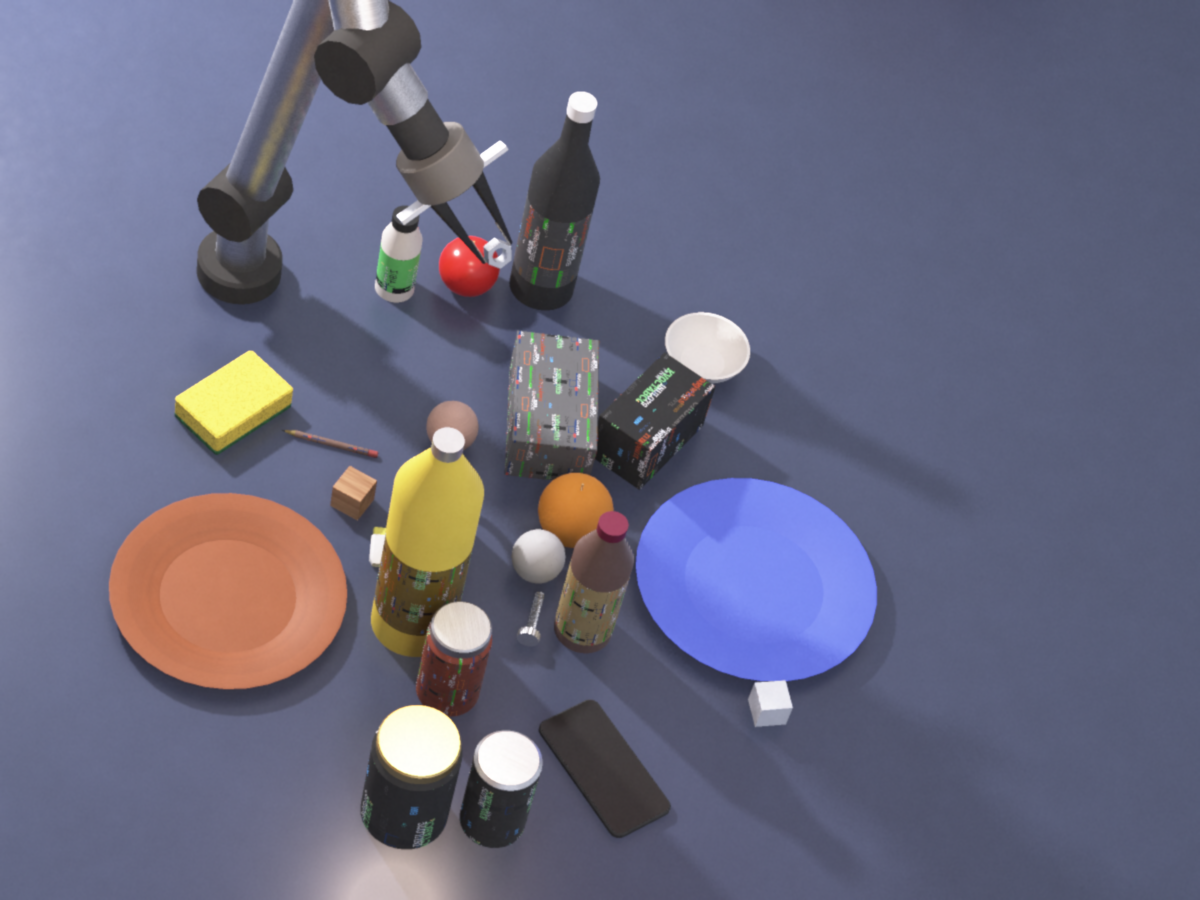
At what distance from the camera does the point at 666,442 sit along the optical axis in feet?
9.198

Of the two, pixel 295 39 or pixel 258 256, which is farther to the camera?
pixel 258 256

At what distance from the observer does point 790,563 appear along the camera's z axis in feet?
9.174

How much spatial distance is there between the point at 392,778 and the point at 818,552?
617 millimetres

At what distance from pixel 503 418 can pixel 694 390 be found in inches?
8.47

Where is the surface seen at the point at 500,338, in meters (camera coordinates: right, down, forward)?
(-0.113, -0.127, 2.927)

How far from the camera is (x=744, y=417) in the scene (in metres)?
2.916

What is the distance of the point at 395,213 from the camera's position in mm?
2851

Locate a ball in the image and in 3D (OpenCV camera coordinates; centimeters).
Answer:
(454, 419), at (-15.7, -3.3, 277.5)

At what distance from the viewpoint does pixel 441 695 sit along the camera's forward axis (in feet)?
8.448

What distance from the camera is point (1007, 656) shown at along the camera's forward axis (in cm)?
277.4

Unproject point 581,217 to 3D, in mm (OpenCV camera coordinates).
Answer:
(-21, -258, 2850)

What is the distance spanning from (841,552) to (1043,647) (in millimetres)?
241

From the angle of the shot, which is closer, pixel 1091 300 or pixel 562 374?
pixel 562 374

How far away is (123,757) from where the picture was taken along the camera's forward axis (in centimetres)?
252.1

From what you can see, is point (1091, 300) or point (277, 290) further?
point (1091, 300)

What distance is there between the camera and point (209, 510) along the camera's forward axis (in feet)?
8.858

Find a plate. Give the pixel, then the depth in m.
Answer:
(756,579), 2.775 m

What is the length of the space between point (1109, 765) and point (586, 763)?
0.563 meters
